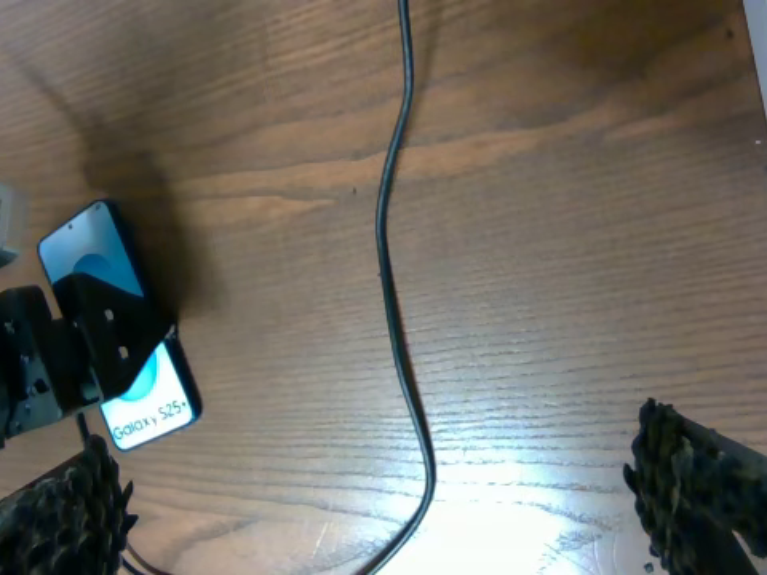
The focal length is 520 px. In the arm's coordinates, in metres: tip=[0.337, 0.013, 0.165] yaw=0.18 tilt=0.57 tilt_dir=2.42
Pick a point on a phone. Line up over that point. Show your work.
Phone: at (88, 246)
Spot straight below the gripper: (491, 359)
Offset right in the image: about -0.257 m
Offset up in the image: about 0.061 m
Image right, in the arm's axes = (cos(yaw), sin(yaw)) = (cos(0.18), sin(0.18)) = (0.984, 0.179)
Image up, in the arm's axes = (-sin(yaw), cos(yaw)) = (-0.179, 0.984)
Move = offset right * image right + offset up * image up = -0.257 * (0.984, 0.179) + 0.061 * (-0.179, 0.984) = (-0.264, 0.014) m
Goal = tip + move = (0.337, 0.013) + (-0.264, 0.014) = (0.073, 0.027) m
Distance to move = sqrt((-0.264)^2 + 0.014^2) = 0.264 m
Already lined up (within 0.02 m)? 0.264 >= 0.02, so no
